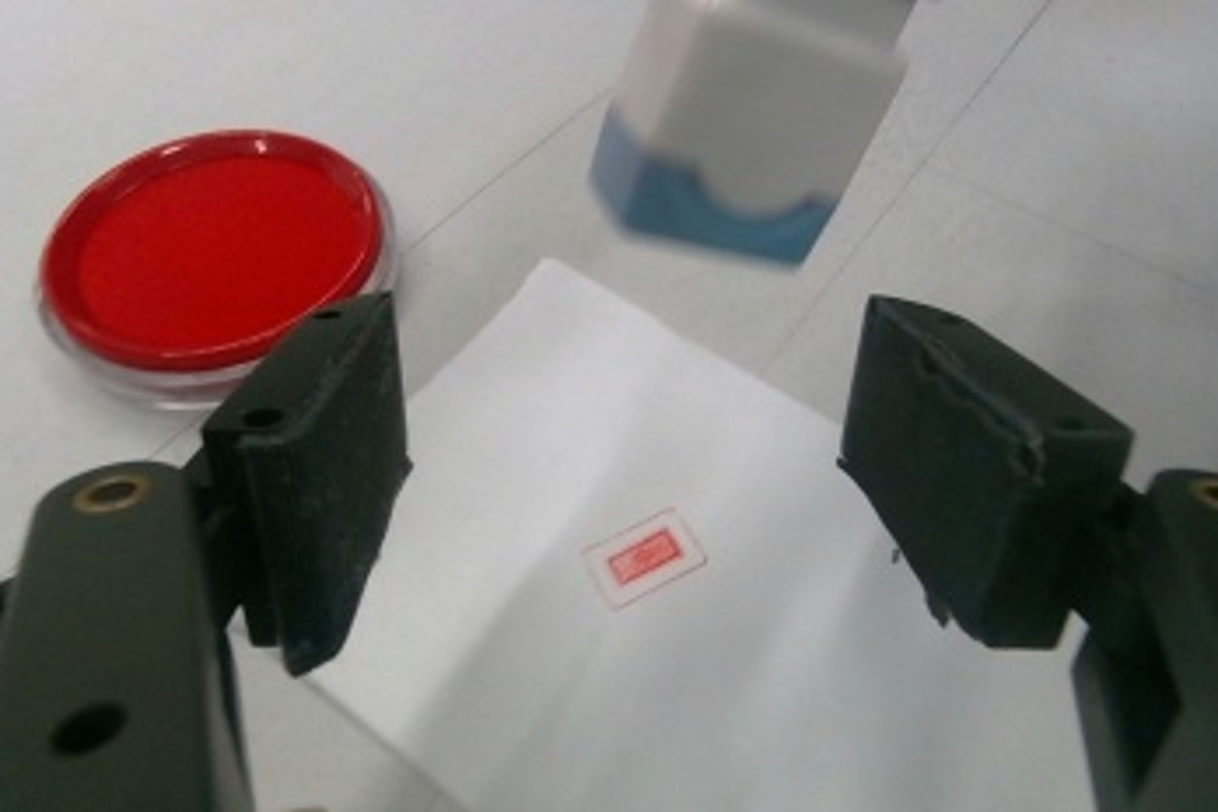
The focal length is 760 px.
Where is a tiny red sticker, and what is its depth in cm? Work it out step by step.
Position in the image: (645, 554)
Edges: (596, 582), (690, 535)
Apparent size = √((690 − 596)² + (582 − 535)²) = 105 px
Real size ≈ 2.1 cm
Distance = focal length × real size ÷ apparent size = 760 × 2.1 ÷ 105 = 15.2 cm
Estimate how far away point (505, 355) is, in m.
0.176
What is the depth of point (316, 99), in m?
0.228
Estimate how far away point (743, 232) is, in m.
0.086
